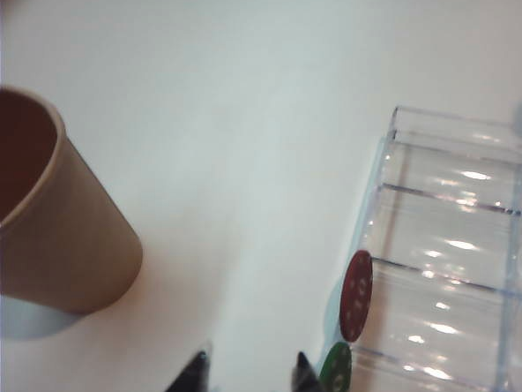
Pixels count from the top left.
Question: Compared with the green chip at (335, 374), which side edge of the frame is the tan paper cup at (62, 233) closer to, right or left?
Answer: Left

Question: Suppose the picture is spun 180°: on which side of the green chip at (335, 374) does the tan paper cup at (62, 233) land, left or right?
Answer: Right

